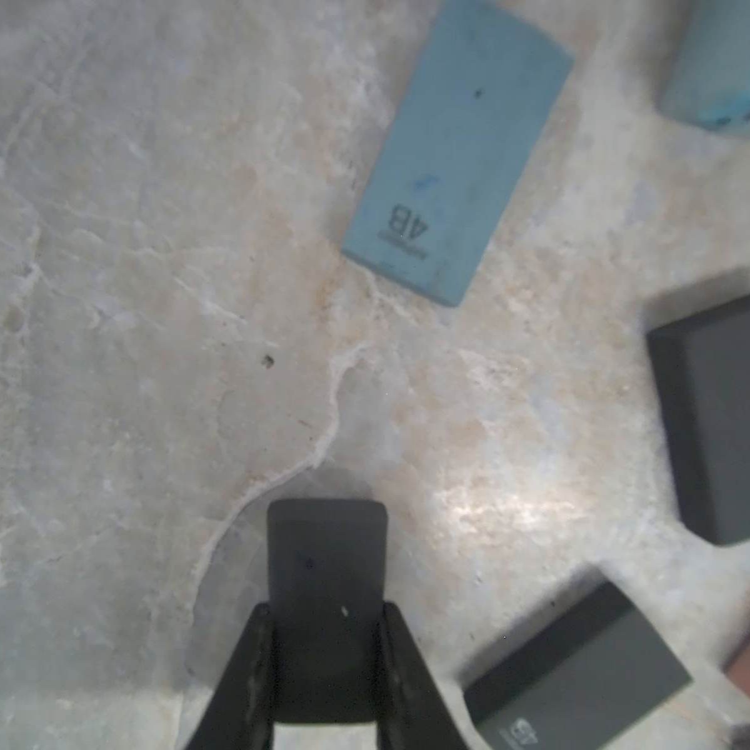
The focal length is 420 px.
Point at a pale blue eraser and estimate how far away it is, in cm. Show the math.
Location: (492, 71)
Opposite edges: (394, 119), (518, 178)
Span in the image = sqrt((518 - 394)^2 + (178 - 119)^2) = 137 px
Actual span ≈ 2.4 cm
Distance from the camera = focal length * actual span / span in the image = 420 * 2.4 / 137 = 7.4 cm
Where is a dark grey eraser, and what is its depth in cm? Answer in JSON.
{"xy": [733, 376], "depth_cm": 8.0}
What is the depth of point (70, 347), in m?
0.088
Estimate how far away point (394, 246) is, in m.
0.075
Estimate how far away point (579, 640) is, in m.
0.093
